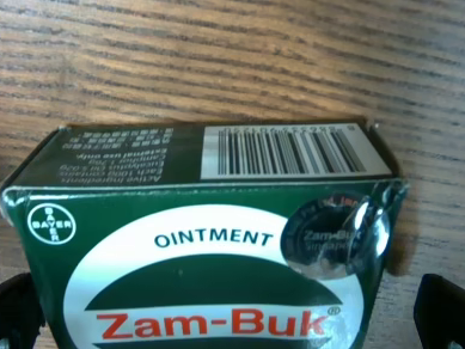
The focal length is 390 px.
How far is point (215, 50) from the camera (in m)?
0.077
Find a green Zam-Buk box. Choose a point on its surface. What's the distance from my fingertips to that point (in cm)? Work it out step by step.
Where the fingertips would meet: pixel (228, 293), depth ≈ 9.5 cm
Green Zam-Buk box: pixel (205, 231), depth ≈ 6.3 cm
Ahead = object depth - fingertip depth = 6.3 - 9.5 = -3.2 cm
Right of the fingertips ≈ -0.3 cm
Down from the fingertips ≈ -2.1 cm
Distance = sqrt(ahead^2 + right^2 + down^2) = sqrt((-3.2)^2 + (-0.3)^2 + (-2.1)^2) = 3.8 cm
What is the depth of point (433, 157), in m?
0.088
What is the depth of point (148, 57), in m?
0.078
